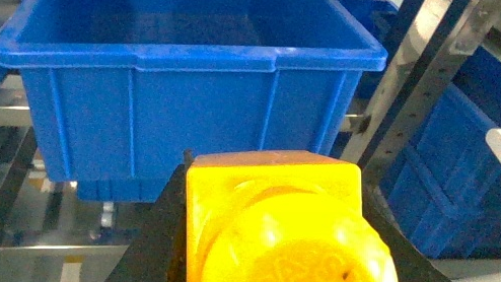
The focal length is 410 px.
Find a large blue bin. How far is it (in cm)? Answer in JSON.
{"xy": [249, 62], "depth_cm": 36.6}
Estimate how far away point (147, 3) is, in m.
0.83
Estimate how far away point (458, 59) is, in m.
0.61
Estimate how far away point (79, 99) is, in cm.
37.7
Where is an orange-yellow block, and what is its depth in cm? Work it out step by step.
Location: (285, 252)
Endpoints: (188, 237), (378, 237)
Size in the image = 378 − 188 = 190 px
Physical size ≈ 2.9 cm
Distance from the camera = focal length × physical size ÷ size in the image = 410 × 2.9 ÷ 190 = 6.3 cm
